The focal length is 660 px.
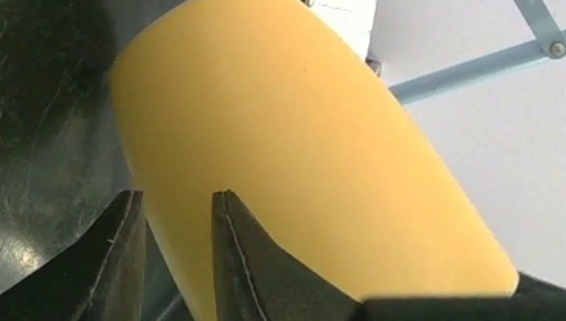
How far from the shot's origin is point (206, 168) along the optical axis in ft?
0.517

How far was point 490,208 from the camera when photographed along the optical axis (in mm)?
764

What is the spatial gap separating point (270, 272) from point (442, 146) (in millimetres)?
668

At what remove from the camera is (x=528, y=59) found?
13.87 inches

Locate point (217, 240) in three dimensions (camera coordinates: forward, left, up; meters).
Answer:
(0.130, 0.013, -0.015)

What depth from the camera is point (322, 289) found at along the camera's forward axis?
9.2 centimetres

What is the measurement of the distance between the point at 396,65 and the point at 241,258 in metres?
0.608

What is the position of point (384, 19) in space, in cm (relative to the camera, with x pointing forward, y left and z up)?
(67.0, -9.9, 14.1)

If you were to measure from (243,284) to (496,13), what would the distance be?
597 mm

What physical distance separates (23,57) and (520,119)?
2.002ft

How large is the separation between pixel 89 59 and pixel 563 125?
0.589m

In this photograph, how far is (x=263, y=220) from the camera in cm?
15.4

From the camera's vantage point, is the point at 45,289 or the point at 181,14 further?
the point at 181,14

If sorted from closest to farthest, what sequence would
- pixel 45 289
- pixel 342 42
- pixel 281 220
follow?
pixel 45 289, pixel 281 220, pixel 342 42

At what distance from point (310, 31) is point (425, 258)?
0.210 feet

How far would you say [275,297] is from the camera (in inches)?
3.38

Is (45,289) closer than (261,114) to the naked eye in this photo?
Yes

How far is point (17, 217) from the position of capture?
17.9cm

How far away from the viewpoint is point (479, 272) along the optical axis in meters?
0.164

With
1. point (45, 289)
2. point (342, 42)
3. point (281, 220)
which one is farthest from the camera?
point (342, 42)

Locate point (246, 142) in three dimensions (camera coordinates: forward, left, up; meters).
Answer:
(0.157, 0.009, 0.004)

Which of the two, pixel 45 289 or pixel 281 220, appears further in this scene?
pixel 281 220

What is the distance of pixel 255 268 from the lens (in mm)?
98
